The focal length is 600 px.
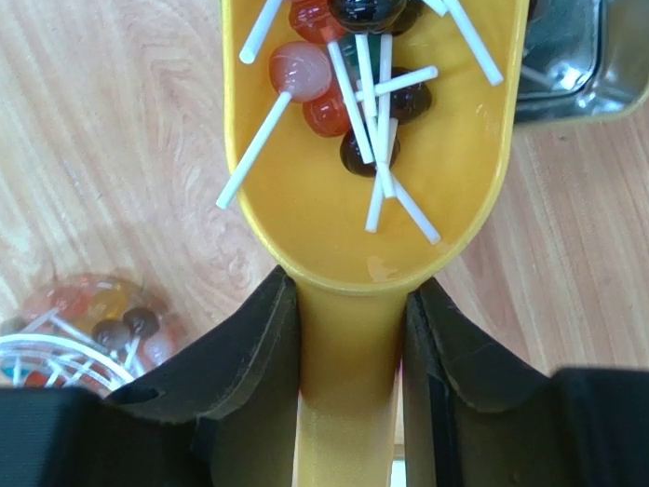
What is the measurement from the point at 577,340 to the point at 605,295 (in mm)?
25

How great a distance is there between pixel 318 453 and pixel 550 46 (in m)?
0.172

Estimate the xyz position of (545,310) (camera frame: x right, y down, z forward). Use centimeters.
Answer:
(9.9, 3.0, 26.5)

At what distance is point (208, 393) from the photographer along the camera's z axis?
7.6 centimetres

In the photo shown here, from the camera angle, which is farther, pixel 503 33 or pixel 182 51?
pixel 182 51

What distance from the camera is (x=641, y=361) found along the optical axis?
27.4 cm

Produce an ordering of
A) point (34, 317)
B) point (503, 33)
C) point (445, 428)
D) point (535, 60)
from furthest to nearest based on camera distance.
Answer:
point (34, 317), point (535, 60), point (503, 33), point (445, 428)

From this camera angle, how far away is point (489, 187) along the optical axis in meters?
0.124

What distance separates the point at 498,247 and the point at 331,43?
0.509 feet

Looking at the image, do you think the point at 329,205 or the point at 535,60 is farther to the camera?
the point at 535,60

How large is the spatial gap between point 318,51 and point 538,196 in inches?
5.93

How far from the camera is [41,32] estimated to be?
0.229 m

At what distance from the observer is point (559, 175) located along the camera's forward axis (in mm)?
242

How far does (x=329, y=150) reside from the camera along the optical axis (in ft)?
0.449

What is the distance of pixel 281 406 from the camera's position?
102 mm

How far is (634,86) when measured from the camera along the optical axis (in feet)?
0.737

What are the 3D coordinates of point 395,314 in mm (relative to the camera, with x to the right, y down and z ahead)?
(15, 15, 127)

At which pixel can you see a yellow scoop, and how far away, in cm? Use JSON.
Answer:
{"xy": [460, 156], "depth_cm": 12.9}
